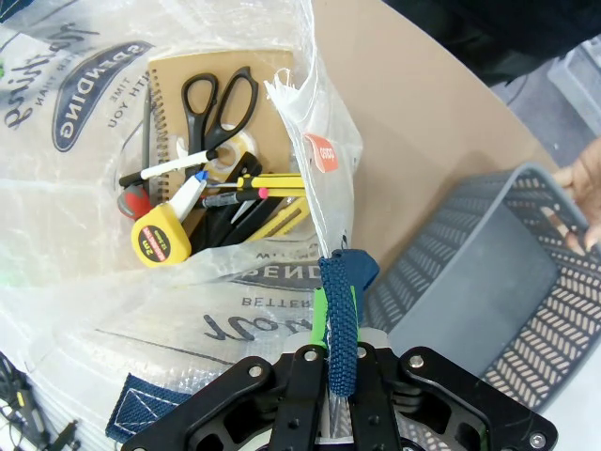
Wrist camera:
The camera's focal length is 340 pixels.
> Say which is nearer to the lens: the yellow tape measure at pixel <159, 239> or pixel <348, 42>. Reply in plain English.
Comparing the yellow tape measure at pixel <159, 239> and pixel <348, 42>, the smaller distance from the camera belongs to the yellow tape measure at pixel <159, 239>.
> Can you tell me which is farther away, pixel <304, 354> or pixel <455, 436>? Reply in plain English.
Of pixel <304, 354> and pixel <455, 436>, the one farther from the camera is pixel <304, 354>.
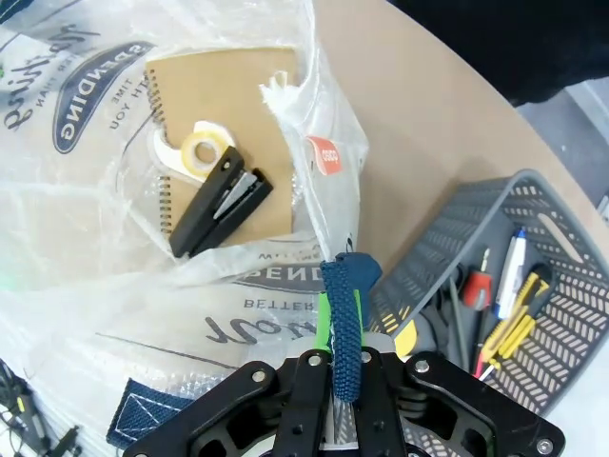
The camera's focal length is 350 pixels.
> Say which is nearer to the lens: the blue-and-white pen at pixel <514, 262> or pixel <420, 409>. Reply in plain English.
Comparing the blue-and-white pen at pixel <514, 262> and pixel <420, 409>, the smaller distance from the camera belongs to pixel <420, 409>.
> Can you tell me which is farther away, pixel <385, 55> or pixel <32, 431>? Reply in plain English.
Of pixel <385, 55> and pixel <32, 431>, the one farther from the camera is pixel <32, 431>.
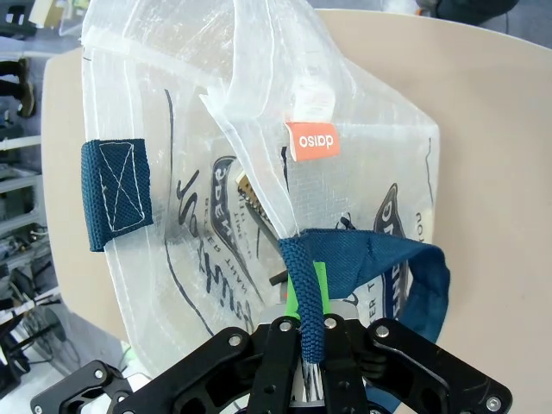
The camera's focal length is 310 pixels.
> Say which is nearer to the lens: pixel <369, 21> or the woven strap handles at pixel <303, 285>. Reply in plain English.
Comparing pixel <369, 21> and the woven strap handles at pixel <303, 285>, the smaller distance from the camera belongs to the woven strap handles at pixel <303, 285>.
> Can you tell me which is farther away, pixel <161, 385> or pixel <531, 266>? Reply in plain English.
Of pixel <161, 385> and pixel <531, 266>, the one farther from the camera is pixel <531, 266>.
